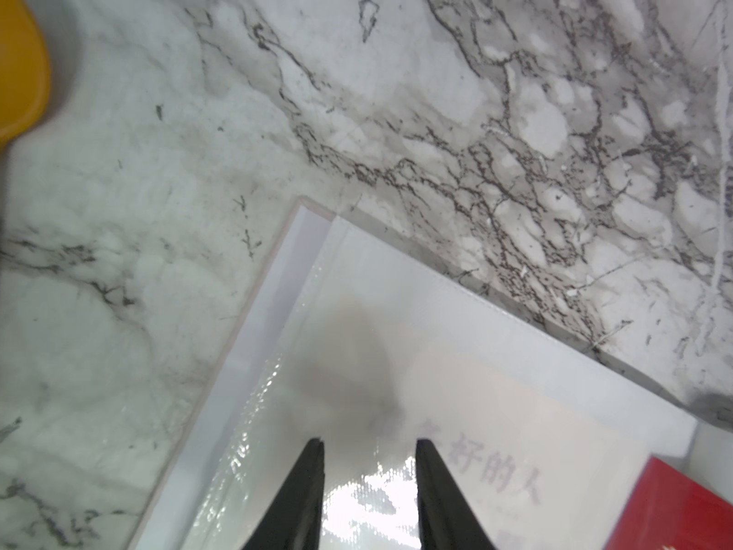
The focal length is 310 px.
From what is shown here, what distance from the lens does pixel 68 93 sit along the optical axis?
9.9cm

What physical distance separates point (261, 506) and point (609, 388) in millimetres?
135

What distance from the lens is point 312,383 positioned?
4.09 inches

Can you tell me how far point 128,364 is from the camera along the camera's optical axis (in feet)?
0.33

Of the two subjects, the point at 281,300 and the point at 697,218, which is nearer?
the point at 281,300

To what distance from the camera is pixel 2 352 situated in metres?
0.10

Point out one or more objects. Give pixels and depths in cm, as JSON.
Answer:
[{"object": "cream card", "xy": [510, 404], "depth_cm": 11.5}]

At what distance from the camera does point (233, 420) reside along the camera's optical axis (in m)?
0.10

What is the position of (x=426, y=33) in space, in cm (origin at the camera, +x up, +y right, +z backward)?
(8.7, 2.3, -12.0)

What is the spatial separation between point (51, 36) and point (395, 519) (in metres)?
0.19

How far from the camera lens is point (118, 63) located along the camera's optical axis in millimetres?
102

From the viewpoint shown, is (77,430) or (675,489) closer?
(77,430)

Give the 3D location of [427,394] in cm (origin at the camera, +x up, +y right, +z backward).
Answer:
(-4.0, 2.2, -11.0)

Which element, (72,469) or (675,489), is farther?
(675,489)

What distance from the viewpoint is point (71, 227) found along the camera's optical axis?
9.9cm

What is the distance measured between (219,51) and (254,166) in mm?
38

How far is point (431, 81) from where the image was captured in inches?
4.72

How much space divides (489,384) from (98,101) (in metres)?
0.16
